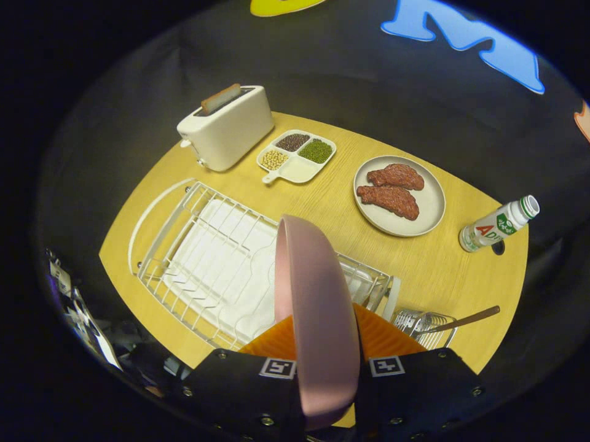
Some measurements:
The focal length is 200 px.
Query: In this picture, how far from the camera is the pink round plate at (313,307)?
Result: 8 centimeters.
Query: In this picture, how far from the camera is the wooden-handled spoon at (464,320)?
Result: 16 centimeters.
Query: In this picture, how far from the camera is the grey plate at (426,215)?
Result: 34 centimeters.
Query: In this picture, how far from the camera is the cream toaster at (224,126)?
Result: 37 centimeters.
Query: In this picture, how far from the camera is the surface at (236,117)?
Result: 38 centimeters.
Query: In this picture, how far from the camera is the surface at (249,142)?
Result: 47 centimeters.
